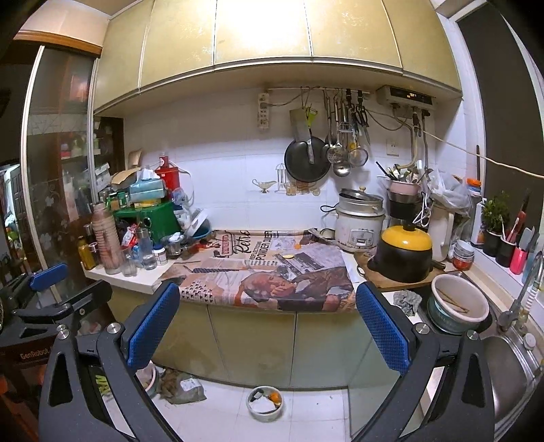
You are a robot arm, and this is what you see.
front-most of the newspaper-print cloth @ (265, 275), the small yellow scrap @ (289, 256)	newspaper-print cloth
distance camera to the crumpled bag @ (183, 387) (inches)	33.8
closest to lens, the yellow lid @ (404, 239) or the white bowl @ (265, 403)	yellow lid
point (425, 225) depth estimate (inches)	31.5
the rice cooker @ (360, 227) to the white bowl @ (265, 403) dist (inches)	37.5
